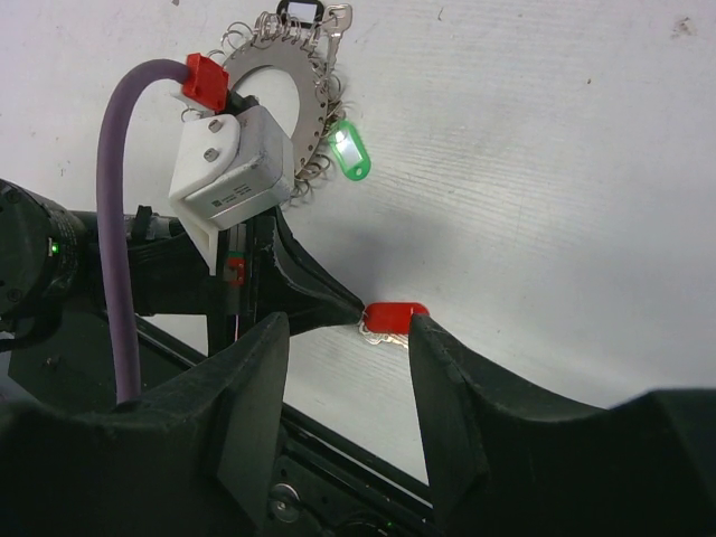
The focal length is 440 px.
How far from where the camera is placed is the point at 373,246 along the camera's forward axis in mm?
324

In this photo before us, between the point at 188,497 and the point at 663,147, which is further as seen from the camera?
the point at 663,147

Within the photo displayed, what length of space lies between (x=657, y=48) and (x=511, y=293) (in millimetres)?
161

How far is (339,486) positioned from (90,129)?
1.485 ft

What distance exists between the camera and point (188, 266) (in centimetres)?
22.9

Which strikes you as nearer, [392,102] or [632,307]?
[632,307]

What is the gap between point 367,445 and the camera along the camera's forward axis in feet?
1.058

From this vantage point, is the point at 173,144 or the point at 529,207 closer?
the point at 529,207

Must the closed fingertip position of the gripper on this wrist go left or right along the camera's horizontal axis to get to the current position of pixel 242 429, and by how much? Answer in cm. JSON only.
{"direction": "left", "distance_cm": 2.0}

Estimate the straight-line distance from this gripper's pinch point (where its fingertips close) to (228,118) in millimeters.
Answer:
100

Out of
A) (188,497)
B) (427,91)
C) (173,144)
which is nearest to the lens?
(188,497)

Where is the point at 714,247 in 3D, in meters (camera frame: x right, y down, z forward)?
(0.191, -0.010, 0.232)

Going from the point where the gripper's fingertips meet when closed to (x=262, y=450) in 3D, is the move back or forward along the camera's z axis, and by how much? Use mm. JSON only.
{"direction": "back", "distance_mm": 45}

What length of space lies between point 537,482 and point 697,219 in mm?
250

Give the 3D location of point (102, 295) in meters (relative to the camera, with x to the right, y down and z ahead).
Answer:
(-0.127, 0.015, 0.219)

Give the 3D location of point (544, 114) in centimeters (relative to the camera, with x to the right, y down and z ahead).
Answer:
(11.7, -9.5, 27.2)

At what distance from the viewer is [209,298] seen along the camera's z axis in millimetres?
224

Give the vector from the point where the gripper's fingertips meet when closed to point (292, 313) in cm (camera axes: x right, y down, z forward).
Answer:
(-3.6, 1.0, 12.5)

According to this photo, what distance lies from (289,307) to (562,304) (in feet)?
0.541

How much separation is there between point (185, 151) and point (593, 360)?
24.7 centimetres

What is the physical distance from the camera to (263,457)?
0.348 ft

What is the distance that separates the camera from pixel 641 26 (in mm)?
249

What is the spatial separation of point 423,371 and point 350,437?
23.6 cm

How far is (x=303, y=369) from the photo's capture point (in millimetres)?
349

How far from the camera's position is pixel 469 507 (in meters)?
0.075

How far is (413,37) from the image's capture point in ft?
1.027

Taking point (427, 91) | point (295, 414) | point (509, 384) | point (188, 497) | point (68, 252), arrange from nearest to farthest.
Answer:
1. point (188, 497)
2. point (509, 384)
3. point (68, 252)
4. point (427, 91)
5. point (295, 414)
